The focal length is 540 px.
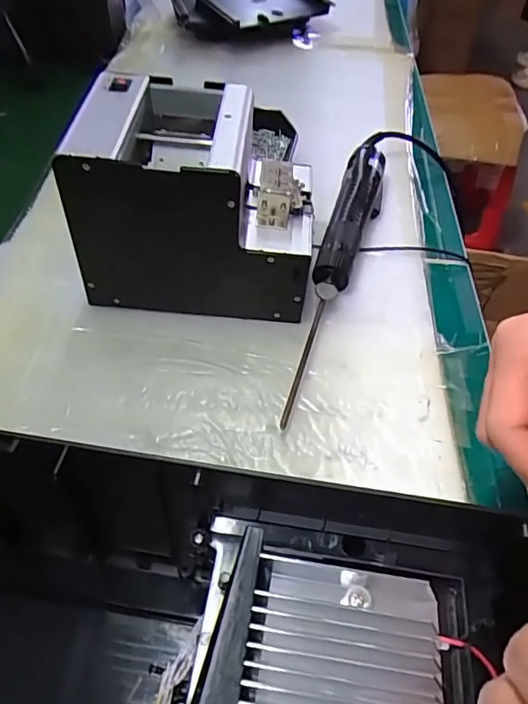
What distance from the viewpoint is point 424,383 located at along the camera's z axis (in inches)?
16.60

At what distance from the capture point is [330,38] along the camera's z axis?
2.754ft

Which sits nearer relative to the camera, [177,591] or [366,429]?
[177,591]

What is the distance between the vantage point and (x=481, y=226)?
4.930 ft

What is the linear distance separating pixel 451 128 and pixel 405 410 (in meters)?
1.10

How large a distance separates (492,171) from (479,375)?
110.5 centimetres

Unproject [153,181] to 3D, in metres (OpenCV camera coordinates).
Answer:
(-0.074, -0.114, 0.358)

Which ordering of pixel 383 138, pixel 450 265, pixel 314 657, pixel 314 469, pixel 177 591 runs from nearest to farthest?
pixel 314 657, pixel 177 591, pixel 314 469, pixel 450 265, pixel 383 138

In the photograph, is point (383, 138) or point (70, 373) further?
point (383, 138)

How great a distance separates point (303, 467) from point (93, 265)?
22.3 cm

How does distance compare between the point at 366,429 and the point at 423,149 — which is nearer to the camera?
the point at 366,429

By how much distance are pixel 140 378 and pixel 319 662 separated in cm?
25.4

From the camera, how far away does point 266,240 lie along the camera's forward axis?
406 millimetres

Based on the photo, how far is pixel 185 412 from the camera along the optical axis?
1.288 ft

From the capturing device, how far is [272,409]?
0.40 metres

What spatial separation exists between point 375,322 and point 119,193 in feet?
0.76

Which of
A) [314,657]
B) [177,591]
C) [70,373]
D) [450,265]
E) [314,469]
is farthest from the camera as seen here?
[450,265]

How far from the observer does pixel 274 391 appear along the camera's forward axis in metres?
0.41

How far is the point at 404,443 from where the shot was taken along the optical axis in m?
0.39

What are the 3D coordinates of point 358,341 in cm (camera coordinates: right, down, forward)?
(7.8, -0.9, 44.4)

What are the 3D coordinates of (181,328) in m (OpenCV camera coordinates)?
(-0.069, -0.019, 0.447)

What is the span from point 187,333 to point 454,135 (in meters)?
1.11

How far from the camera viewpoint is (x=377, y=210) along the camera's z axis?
0.54m
